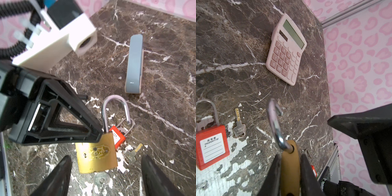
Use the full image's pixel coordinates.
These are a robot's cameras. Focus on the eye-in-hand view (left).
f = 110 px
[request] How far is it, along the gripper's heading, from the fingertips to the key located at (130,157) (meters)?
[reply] 0.099 meters
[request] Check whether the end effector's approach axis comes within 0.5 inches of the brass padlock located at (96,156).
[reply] no
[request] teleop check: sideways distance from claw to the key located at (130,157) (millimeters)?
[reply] right by 58 millimeters
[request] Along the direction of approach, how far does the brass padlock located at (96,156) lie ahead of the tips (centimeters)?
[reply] 2.6 centimeters
